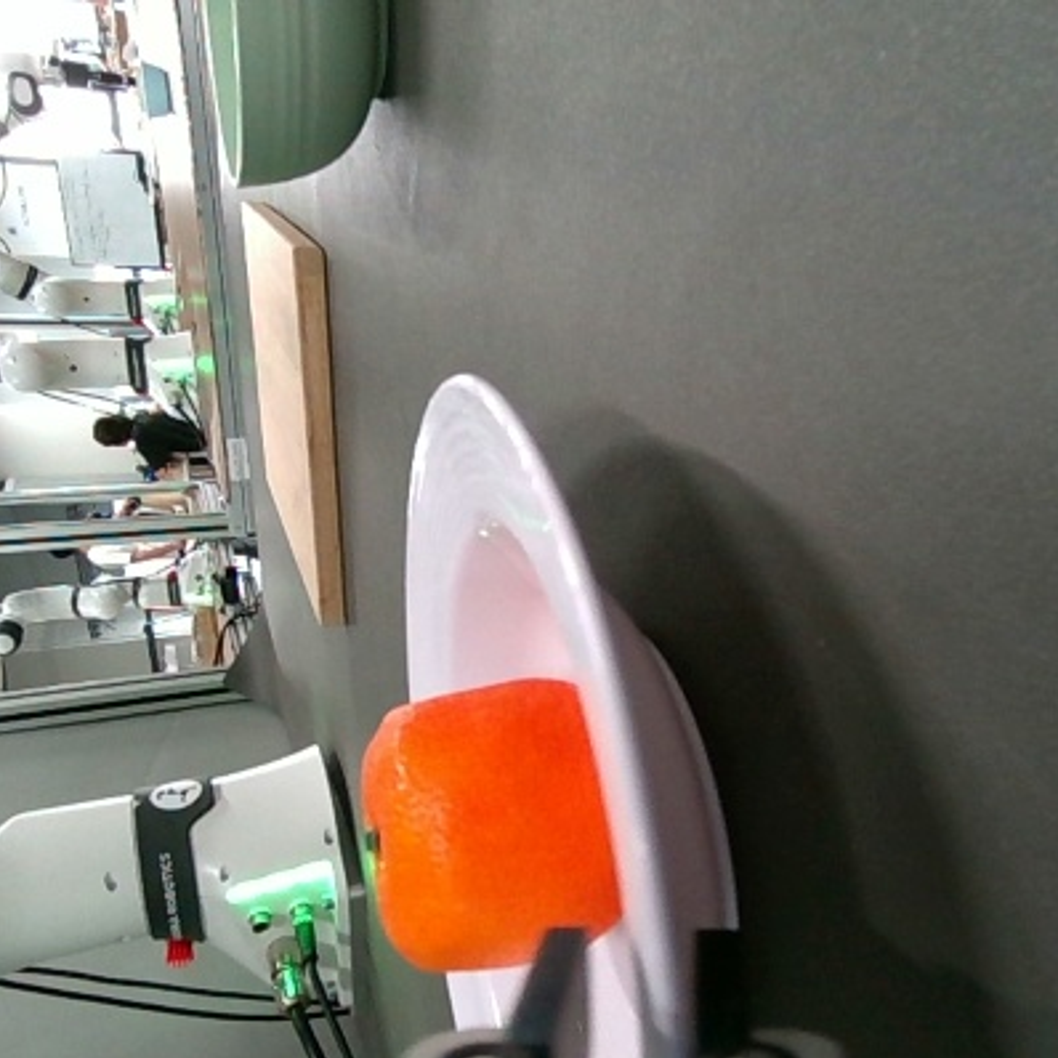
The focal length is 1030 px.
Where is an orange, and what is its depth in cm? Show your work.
Pixel: (482, 804)
Edges: (459, 695), (512, 963)
Span in pixels = √((512 - 459)² + (963 - 695)²) = 273 px
Real span ≈ 5.6 cm
Depth = focal length × real span / span in pixels = 1030 × 5.6 / 273 = 21.1 cm
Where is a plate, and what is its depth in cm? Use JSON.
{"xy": [506, 604], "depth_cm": 26.0}
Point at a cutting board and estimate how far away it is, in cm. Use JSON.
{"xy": [288, 264], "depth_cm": 59.4}
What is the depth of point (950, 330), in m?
0.132
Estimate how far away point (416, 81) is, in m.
0.356
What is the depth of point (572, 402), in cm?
25.3
